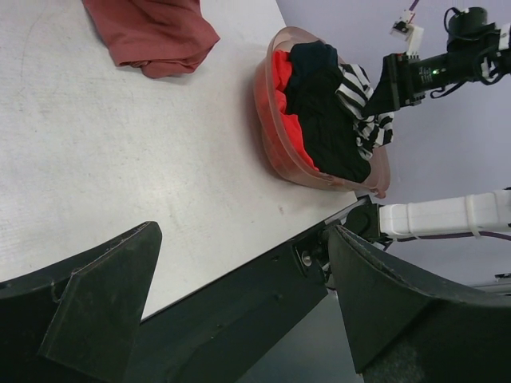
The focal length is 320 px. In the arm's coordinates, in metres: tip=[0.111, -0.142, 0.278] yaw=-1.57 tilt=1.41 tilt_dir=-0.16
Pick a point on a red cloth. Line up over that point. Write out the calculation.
Red cloth: at (162, 37)
Going straight down, the gripper lands at: (72, 292)
Error right in the picture ≈ 0.016 m
Error up in the picture ≈ 0.356 m
Picture right, in the arm's axes = (cos(yaw), sin(yaw)) = (cos(-1.57), sin(-1.57)) = (0.001, -1.000)
Picture up, in the arm's axes = (-sin(yaw), cos(yaw)) = (1.000, 0.001)
Move = error right · picture right + error up · picture up = 0.016 · (0.001, -1.000) + 0.356 · (1.000, 0.001) = (0.356, -0.016) m
New position = tip + move = (0.111, -0.142) + (0.356, -0.016) = (0.467, -0.158) m
Length of the move = √(0.356² + (-0.016)²) = 0.356 m
Lined up before moving (within 0.02 m)? 0.356 ≥ 0.02, so no
